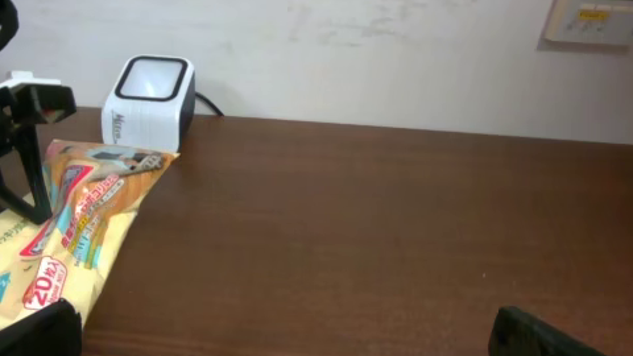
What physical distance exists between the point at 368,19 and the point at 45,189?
0.424m

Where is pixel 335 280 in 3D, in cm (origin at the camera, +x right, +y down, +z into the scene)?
(1.5, 8.3, 35.1)

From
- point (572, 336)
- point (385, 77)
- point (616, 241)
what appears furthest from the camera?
point (385, 77)

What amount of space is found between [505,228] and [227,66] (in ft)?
1.301

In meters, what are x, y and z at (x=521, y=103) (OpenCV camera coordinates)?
(0.291, -0.107, 0.629)

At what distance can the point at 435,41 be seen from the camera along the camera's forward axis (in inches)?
22.68

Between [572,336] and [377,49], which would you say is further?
[377,49]

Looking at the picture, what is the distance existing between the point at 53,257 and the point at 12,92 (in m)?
0.133

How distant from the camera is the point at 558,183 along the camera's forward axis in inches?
21.26

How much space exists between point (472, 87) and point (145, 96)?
1.433 ft

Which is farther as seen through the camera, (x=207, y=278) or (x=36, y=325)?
(x=207, y=278)

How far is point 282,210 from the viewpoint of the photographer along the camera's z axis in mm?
426

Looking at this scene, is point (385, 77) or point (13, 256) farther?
point (385, 77)

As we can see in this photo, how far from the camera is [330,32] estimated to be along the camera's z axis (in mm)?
562

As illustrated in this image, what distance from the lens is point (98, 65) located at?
1.866 feet

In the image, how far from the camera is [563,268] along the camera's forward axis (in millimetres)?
399

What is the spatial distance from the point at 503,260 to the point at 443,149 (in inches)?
8.74

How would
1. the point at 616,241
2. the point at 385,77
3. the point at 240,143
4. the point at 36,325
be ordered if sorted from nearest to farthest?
the point at 36,325 < the point at 616,241 < the point at 240,143 < the point at 385,77

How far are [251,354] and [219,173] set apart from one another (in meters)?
0.239

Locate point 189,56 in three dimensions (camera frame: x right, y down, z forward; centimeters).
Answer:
(-17.4, -16.7, 56.9)

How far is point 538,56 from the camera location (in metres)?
0.593

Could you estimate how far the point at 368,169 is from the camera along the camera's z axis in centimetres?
51.9

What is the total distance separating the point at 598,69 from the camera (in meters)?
0.607
